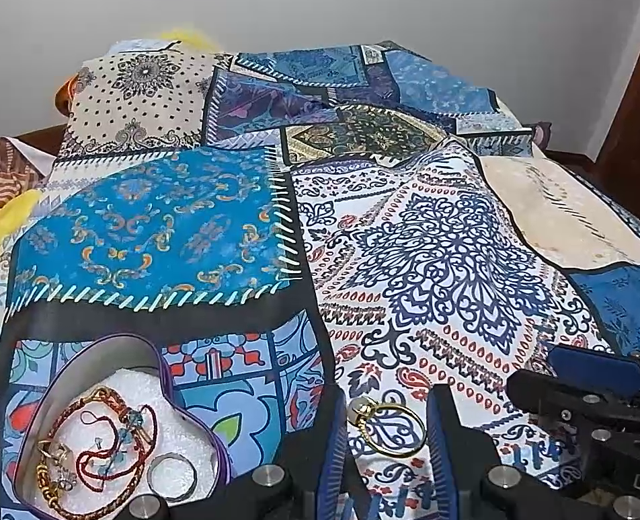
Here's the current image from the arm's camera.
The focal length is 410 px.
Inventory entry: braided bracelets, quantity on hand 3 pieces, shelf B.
How much distance separates the camera from the point at column 395, row 353? Answer in centimeters. -> 18.0 centimeters
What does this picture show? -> A robot gripper holds a gold-coloured ring above a bed-like surface covered with a colourful patchwork-patterned cloth, with an open box of jewellery at the lower left.
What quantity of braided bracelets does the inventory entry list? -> 3 pieces
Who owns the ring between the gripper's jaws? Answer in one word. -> Unknown
Relative to the camera, is the heart-shaped purple box at column 119, row 433 nearer than the point at column 601, row 475? -> no
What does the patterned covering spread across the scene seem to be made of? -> It seems to be made of fabric.
